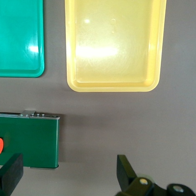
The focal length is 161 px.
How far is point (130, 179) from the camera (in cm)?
11.2
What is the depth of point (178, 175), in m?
0.545
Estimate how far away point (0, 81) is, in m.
0.486
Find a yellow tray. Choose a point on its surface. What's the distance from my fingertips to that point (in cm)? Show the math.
Where the fingertips would meet: at (71, 158), depth ≈ 16.4 cm
Yellow tray: at (114, 46), depth ≈ 46.3 cm
Forward = object depth - fingertip depth = 46.3 - 16.4 = 29.9 cm
Right of the fingertips ≈ 10.4 cm
Down from the fingertips ≈ -21.6 cm
Straight-line distance = √(forward² + right² + down²) = √(29.9² + 10.4² + (-21.6)²) = 38.3 cm
